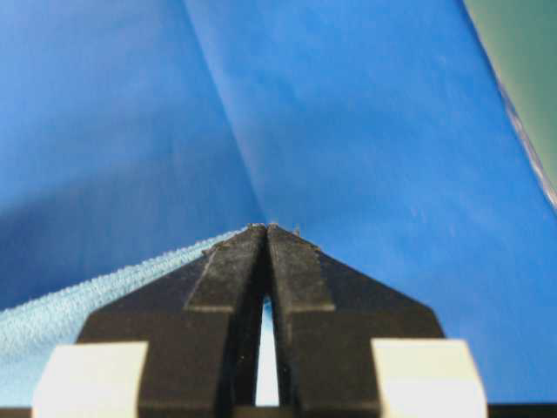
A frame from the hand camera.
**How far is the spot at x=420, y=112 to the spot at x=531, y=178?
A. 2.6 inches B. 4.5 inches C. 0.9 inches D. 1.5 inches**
A. 2.6 inches

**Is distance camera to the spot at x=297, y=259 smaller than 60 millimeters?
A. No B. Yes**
A. No

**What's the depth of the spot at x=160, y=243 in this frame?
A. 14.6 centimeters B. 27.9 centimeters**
B. 27.9 centimeters

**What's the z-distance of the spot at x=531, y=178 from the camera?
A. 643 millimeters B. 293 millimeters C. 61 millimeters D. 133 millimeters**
B. 293 millimeters

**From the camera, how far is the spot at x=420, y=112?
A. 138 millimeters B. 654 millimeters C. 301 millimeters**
C. 301 millimeters

